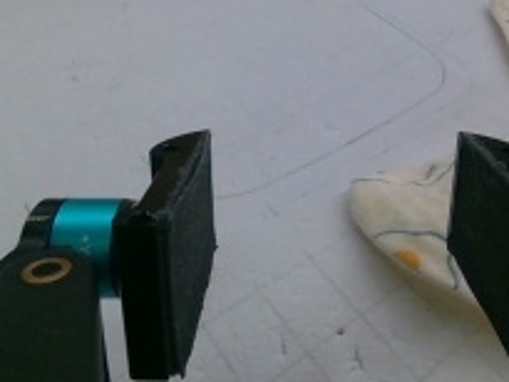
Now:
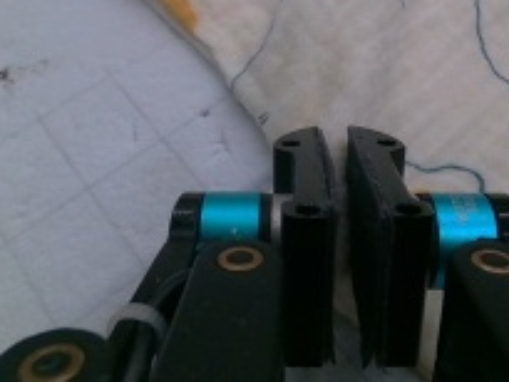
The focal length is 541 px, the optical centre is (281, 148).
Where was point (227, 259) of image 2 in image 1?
on the gripper
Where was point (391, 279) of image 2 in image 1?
on the gripper
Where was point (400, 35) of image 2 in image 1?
hidden
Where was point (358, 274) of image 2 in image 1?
on the gripper
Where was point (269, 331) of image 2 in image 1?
on the gripper
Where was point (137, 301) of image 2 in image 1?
on the gripper
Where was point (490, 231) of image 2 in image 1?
on the gripper
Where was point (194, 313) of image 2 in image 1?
on the gripper
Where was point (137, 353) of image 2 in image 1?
on the gripper
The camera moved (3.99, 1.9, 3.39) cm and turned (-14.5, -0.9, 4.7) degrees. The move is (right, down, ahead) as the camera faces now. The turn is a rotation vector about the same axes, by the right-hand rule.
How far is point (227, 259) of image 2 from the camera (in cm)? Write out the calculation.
In image 1: it moves with the camera, so can't triangulate
Estimated depth ~ 7.1 cm
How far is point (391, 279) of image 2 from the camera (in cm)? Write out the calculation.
In image 1: it moves with the camera, so can't triangulate
Estimated depth ~ 7.6 cm
